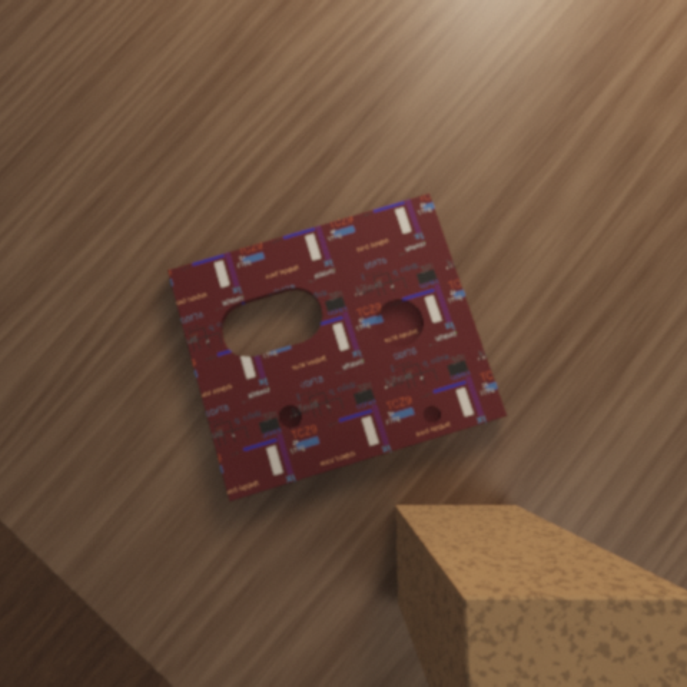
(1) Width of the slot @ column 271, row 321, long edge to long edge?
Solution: 0.036 m.
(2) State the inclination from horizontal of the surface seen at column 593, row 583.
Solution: 90°.
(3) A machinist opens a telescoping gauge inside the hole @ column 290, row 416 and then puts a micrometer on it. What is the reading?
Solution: 0.014 m.
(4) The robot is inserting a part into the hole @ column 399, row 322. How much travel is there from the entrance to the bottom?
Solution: 0.004 m.
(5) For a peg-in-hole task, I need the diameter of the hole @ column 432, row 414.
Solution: 0.011 m.
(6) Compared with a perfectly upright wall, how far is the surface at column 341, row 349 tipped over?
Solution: 90°.
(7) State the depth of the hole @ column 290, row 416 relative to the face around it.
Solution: 0.005 m.
